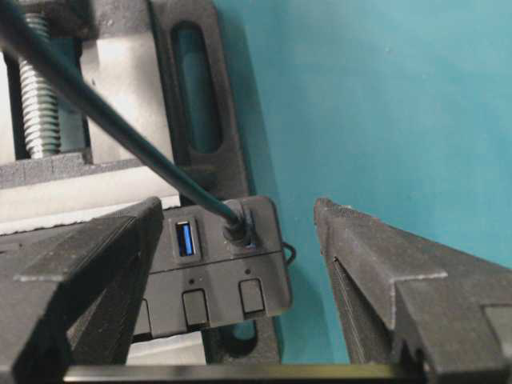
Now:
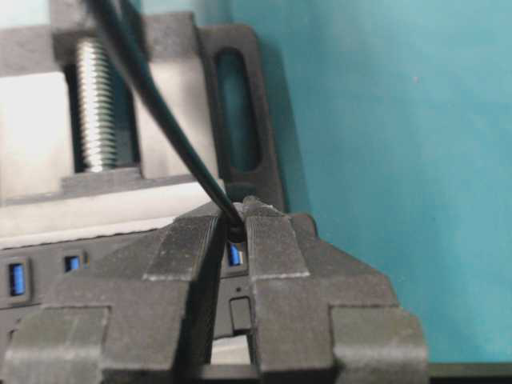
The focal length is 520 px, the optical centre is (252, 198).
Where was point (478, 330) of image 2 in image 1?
hidden
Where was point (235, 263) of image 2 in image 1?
[188, 253]
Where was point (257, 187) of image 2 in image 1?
[219, 169]
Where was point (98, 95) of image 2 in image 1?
[37, 75]
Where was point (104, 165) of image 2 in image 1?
[45, 150]
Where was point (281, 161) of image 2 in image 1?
[245, 141]
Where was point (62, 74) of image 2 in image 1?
[2, 54]
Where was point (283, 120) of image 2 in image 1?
[247, 97]
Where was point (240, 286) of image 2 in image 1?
[193, 278]
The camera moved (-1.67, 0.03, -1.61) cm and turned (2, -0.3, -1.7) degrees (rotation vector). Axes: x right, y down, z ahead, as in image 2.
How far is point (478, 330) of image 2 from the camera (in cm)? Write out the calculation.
Match in image 1: hidden, so can't triangulate
Estimated depth ≈ 26.0 cm
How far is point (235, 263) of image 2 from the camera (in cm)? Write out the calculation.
Match in image 1: (188, 253)
Lens distortion: small
Corrected for the turn = (188, 253) rotated by (-2, 0.3, 1.7) degrees = (189, 269)
Parallax in x = 189 - 235 = -46 px
Pixels from centre = 189 - 252 = -63 px
Depth = (focal length * move right - pixels from centre * move ahead) / parallax = (520 * (-1.67) - (-63) * (-1.61)) / (-46) = (-868.4 - 101.43) / (-46) = -969.83 / (-46) = 21.1 cm
